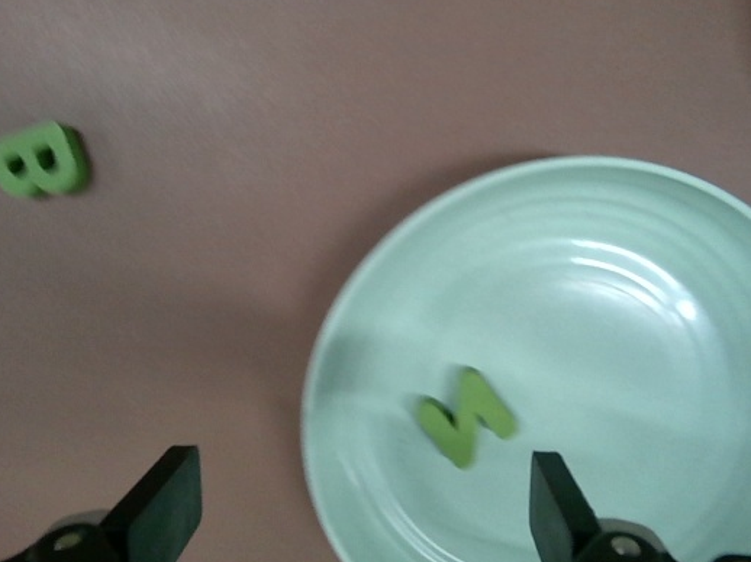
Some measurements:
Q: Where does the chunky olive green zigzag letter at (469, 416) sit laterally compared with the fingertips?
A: right: 3.6 cm
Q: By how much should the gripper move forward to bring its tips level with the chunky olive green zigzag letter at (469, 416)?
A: 5.3 cm
